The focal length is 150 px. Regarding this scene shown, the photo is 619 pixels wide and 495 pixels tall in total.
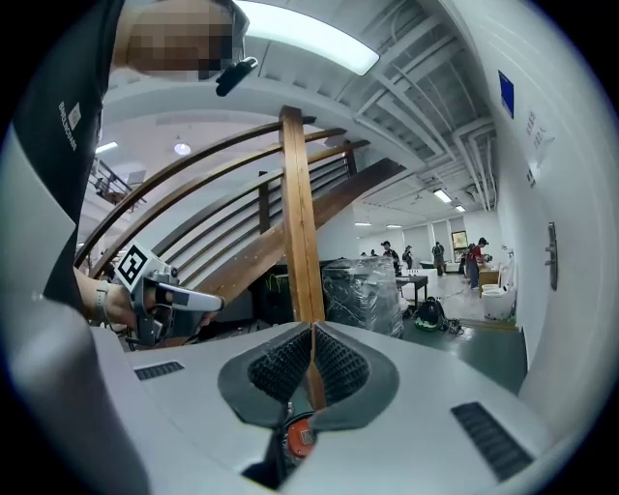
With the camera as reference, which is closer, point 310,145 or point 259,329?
point 259,329

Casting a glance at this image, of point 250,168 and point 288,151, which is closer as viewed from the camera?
point 288,151

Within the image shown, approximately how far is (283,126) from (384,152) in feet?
4.555

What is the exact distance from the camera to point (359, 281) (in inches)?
47.92

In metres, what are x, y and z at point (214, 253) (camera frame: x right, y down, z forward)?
(-1.383, 0.073, 1.821)

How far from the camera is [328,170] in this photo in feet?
9.490

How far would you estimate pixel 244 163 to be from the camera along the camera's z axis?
2.620 ft

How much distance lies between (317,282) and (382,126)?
1846 millimetres

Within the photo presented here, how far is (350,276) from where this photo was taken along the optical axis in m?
1.210

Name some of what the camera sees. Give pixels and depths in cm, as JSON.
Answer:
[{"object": "wrapped pallet", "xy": [363, 290], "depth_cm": 121.3}]

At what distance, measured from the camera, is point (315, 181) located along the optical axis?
2.713 m

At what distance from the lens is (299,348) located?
0.093 meters

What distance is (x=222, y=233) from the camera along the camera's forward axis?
1891mm

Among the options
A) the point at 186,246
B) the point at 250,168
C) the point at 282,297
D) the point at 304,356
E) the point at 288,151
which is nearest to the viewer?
the point at 304,356

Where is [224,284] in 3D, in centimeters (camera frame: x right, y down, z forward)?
(-51.1, 21.0, 76.1)

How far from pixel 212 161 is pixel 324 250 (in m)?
2.396

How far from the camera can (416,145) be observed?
160.3 centimetres

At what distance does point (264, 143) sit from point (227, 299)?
96.72 inches
